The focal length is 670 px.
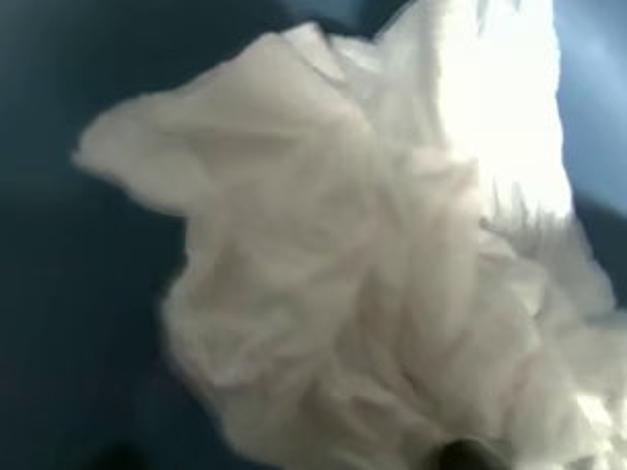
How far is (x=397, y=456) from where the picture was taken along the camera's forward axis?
3.29 inches

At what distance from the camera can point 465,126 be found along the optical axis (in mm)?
88

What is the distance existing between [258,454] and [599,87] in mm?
74

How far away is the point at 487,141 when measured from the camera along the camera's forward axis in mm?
90

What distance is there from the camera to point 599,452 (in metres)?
0.09

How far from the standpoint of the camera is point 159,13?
0.10 meters

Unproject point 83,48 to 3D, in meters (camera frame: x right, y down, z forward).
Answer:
(-0.034, -0.027, 0.097)

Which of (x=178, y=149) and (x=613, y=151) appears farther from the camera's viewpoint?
(x=613, y=151)

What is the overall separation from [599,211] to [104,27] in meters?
0.08

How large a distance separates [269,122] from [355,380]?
0.112 feet

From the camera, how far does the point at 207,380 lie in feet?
0.27

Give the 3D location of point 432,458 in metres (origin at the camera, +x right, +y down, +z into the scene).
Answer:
(0.015, 0.028, 0.084)

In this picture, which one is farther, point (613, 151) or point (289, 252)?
point (613, 151)

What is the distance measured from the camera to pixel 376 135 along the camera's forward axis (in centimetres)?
8.7

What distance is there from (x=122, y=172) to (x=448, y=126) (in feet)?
0.14

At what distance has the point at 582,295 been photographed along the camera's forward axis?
3.76 inches

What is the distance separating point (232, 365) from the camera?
0.08 meters

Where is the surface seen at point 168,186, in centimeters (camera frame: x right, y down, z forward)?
(-1.8, -0.6, 8.4)

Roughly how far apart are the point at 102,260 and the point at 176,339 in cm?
2.3

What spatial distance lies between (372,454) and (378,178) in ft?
0.11
